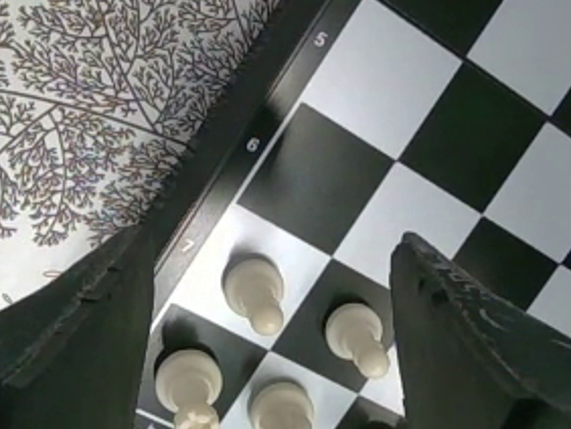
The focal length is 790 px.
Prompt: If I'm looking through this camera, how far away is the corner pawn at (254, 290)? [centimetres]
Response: 21

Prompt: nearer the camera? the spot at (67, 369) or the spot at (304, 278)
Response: spot at (67, 369)

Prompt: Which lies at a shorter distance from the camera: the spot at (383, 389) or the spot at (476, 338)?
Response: spot at (476, 338)

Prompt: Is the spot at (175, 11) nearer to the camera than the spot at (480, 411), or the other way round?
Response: spot at (480, 411)

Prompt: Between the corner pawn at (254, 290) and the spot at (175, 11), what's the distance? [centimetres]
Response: 8

